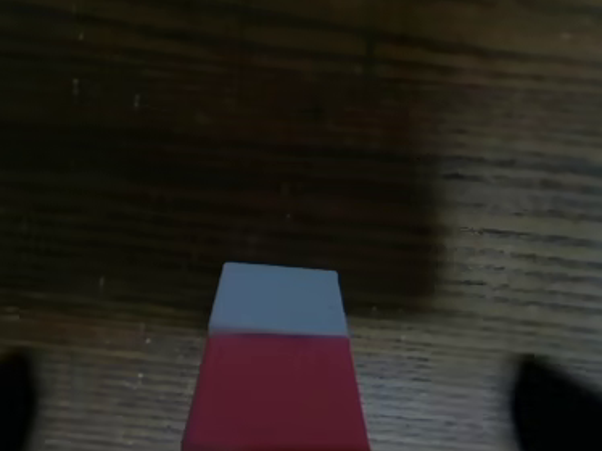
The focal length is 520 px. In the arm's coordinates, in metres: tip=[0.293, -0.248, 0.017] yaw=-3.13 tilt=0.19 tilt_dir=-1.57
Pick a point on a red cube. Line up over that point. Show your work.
Red cube: pixel (277, 424)
Where the gripper would land: (270, 313)
Error right in the image: about 0.002 m
Error up in the image: about 0.009 m, after correcting for the viewing angle (in raw pixels, the point is below the landing spot)
Image right, in the arm's axes = (cos(yaw), sin(yaw)) = (cos(-3.13), sin(-3.13)) = (-1.000, -0.012)
Image up, in the arm's axes = (-sin(yaw), cos(yaw)) = (0.012, -1.000)
Move = error right * image right + error up * image up = 0.002 * (-1.000, -0.012) + 0.009 * (0.012, -1.000) = (-0.002, -0.009) m
Goal = tip + move = (0.293, -0.248) + (-0.002, -0.009) = (0.291, -0.257) m
Length of the move = sqrt((-0.002)^2 + (-0.009)^2) = 0.009 m
Already lined up (within 0.02 m)? 0.009 < 0.02, so yes
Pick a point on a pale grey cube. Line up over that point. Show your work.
Pale grey cube: pixel (277, 300)
Where the gripper would land: (270, 313)
Error right in the image: about 0.001 m
Error up in the image: about 0.011 m
Image right, in the arm's axes = (cos(yaw), sin(yaw)) = (cos(-3.13), sin(-3.13)) = (-1.000, -0.012)
Image up, in the arm's axes = (-sin(yaw), cos(yaw)) = (0.012, -1.000)
Move = error right * image right + error up * image up = 0.001 * (-1.000, -0.012) + 0.011 * (0.012, -1.000) = (-0.001, -0.011) m
Goal = tip + move = (0.293, -0.248) + (-0.001, -0.011) = (0.292, -0.259) m
Length of the move = sqrt((-0.001)^2 + (-0.011)^2) = 0.011 m
Already lined up (within 0.02 m)? 0.011 < 0.02, so yes
